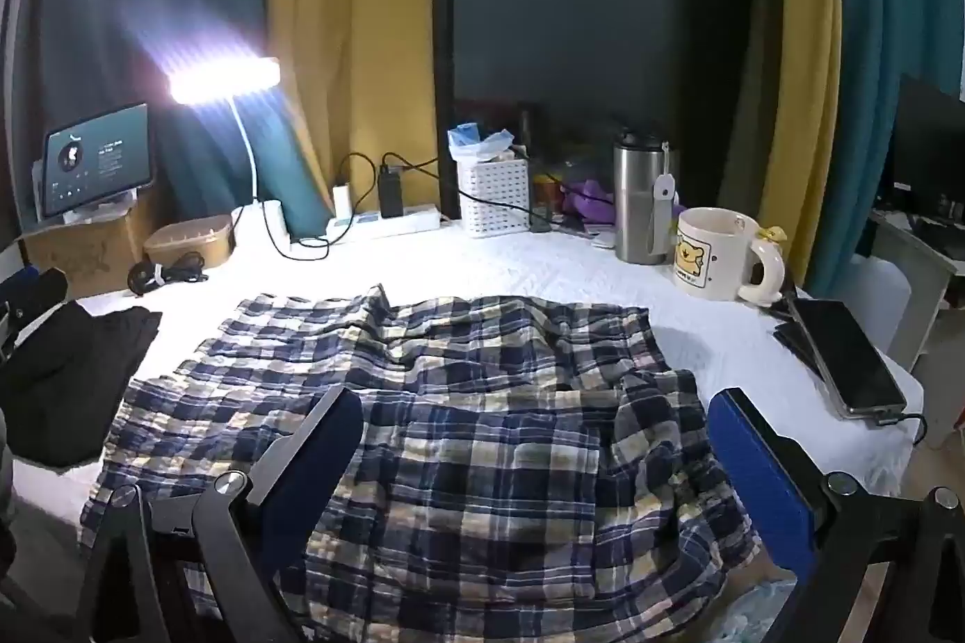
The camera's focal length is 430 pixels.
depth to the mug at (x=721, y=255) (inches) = 17.1
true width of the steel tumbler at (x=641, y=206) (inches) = 3.0
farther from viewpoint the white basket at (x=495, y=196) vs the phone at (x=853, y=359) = white basket
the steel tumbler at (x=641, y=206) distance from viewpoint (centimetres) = 50.9
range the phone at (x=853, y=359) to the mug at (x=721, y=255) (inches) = 7.2
